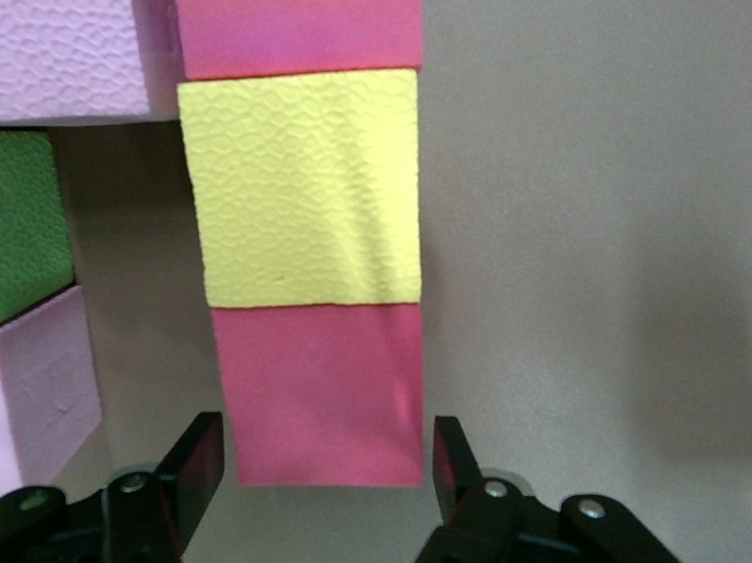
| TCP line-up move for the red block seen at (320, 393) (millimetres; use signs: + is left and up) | [+1, +26] |
